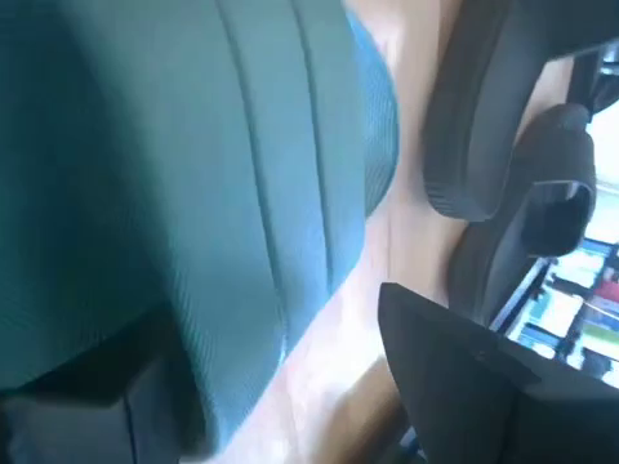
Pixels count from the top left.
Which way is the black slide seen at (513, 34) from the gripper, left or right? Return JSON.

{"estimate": "right"}

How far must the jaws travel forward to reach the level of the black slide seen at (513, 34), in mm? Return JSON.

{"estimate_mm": 147}

